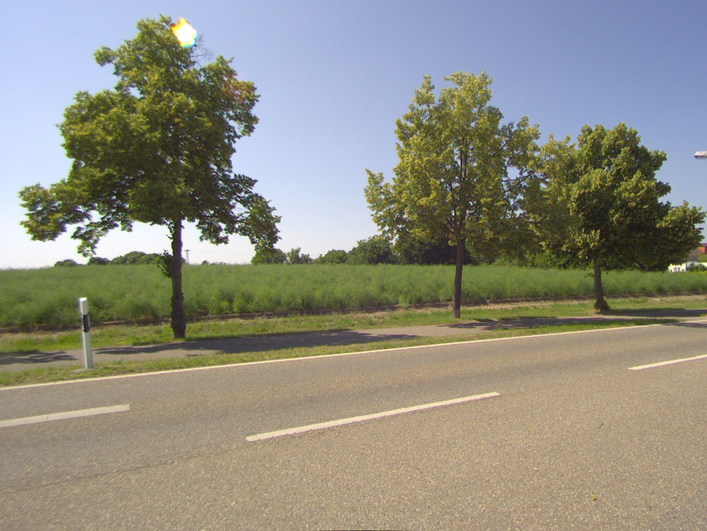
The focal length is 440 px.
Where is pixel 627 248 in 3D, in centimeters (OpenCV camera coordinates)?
(1350, -80, 2107)

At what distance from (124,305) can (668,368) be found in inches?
725

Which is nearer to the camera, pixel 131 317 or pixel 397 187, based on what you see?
pixel 397 187

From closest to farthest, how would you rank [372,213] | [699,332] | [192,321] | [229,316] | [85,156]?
[699,332], [85,156], [372,213], [192,321], [229,316]

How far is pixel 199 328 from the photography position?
16.8 meters

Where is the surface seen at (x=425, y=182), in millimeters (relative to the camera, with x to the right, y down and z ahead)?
(2598, -2875, 15572)

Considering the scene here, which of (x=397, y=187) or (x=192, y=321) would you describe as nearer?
(x=397, y=187)

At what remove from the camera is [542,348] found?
8.05 m

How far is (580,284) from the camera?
28.9m

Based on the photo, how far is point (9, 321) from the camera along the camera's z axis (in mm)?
17949

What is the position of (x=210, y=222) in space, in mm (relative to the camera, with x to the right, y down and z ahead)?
(-4387, -1262, 13451)

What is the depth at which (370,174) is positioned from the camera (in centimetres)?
1619

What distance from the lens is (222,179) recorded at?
12348 millimetres

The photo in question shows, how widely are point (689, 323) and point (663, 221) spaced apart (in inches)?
296

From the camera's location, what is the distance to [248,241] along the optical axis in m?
14.6

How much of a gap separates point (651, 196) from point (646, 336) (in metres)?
12.6

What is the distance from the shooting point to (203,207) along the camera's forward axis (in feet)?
37.5

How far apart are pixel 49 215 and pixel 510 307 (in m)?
19.9

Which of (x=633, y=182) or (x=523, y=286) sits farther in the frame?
(x=523, y=286)

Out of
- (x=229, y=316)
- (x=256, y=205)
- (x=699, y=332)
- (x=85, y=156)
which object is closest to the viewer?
(x=699, y=332)

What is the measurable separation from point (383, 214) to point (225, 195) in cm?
621

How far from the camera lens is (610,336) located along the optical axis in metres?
9.84

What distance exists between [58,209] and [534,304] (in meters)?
21.8
